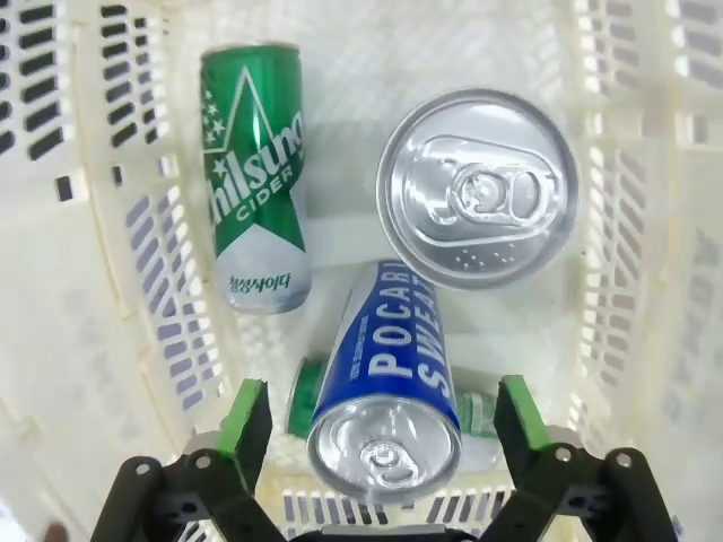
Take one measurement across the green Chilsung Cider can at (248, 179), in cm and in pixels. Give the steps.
True size ~ 4.6 cm
Edge pixels: (206, 181), (300, 177)
Size in the image = sqrt((300 - 206)**2 + (181 - 177)**2) = 94 px
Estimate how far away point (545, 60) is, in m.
0.190
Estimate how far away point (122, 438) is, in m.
0.149
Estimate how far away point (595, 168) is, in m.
0.191
